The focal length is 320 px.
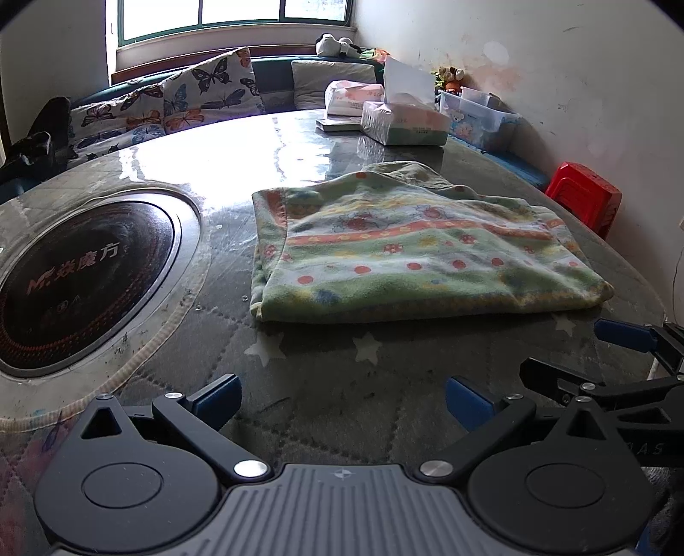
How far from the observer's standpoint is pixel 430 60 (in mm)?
1724

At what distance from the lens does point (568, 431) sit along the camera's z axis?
6.8 centimetres

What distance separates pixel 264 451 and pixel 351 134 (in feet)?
1.567

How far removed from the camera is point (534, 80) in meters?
1.202

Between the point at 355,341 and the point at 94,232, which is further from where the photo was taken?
the point at 94,232

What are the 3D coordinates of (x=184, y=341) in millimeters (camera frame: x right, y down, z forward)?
(-97, 25, 175)

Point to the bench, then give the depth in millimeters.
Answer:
[342, 385], 168 millimeters

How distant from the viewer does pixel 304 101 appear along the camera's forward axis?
1.695 metres

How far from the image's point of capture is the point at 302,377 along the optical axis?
169mm

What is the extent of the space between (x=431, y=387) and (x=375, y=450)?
0.163ft

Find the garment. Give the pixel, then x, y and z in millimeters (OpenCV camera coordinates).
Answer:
(410, 252), at (46, -33, 218)

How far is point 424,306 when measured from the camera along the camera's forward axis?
0.621ft

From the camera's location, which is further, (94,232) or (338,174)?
(338,174)

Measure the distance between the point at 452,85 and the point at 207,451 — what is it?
2.171m

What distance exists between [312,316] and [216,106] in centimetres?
183.1

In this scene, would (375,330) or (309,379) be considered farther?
(375,330)

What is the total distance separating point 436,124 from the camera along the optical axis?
43.3cm

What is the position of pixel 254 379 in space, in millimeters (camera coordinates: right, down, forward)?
(-49, 43, 165)

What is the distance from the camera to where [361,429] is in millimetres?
151
